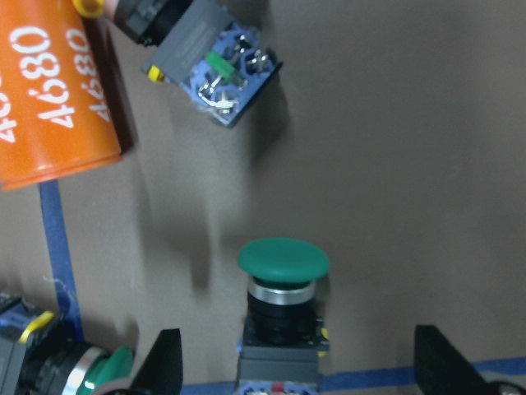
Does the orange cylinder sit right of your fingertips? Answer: no
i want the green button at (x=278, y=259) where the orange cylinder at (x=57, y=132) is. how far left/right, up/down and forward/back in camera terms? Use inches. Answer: 3.0 inches left; 1.9 inches up; 0.9 inches back
